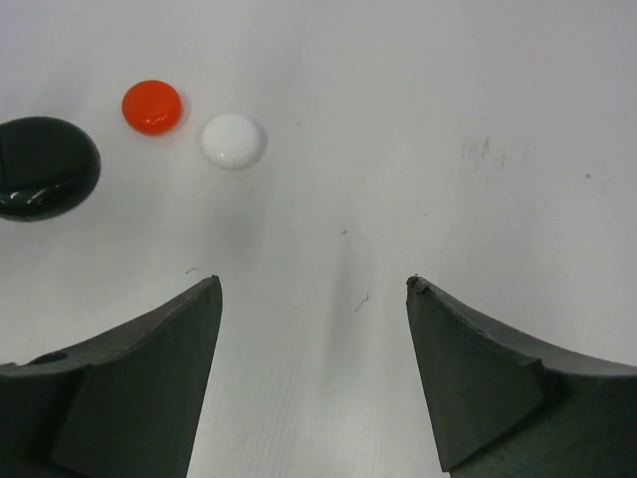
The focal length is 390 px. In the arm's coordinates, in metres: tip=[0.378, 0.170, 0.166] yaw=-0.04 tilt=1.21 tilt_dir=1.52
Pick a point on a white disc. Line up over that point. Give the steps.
White disc: pixel (233, 141)
Where the gripper would land: (308, 326)
Gap right in the image: about -0.063 m
Gap up in the image: about 0.147 m
Image right, in the arm's axes = (cos(yaw), sin(yaw)) = (cos(-0.04), sin(-0.04)) = (0.999, -0.040)
Image up, in the arm's axes = (-sin(yaw), cos(yaw)) = (0.040, 0.999)
Move = gap right * image right + gap up * image up = -0.063 * (0.999, -0.040) + 0.147 * (0.040, 0.999) = (-0.057, 0.149) m
Goal = tip + move = (0.378, 0.170) + (-0.057, 0.149) = (0.321, 0.319) m
Length of the move = sqrt((-0.057)^2 + 0.149^2) = 0.160 m
Lined up already (within 0.02 m)? 0.160 >= 0.02, so no
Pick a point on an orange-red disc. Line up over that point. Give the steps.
Orange-red disc: pixel (151, 105)
Where the gripper would land: (308, 326)
Gap right in the image: about -0.132 m
Gap up in the image: about 0.180 m
Image right, in the arm's axes = (cos(yaw), sin(yaw)) = (cos(-0.04), sin(-0.04)) = (0.999, -0.040)
Image up, in the arm's axes = (-sin(yaw), cos(yaw)) = (0.040, 0.999)
Move = gap right * image right + gap up * image up = -0.132 * (0.999, -0.040) + 0.180 * (0.040, 0.999) = (-0.125, 0.185) m
Goal = tip + move = (0.378, 0.170) + (-0.125, 0.185) = (0.253, 0.355) m
Length of the move = sqrt((-0.125)^2 + 0.185^2) = 0.223 m
Lined up already (within 0.02 m)? 0.223 >= 0.02, so no
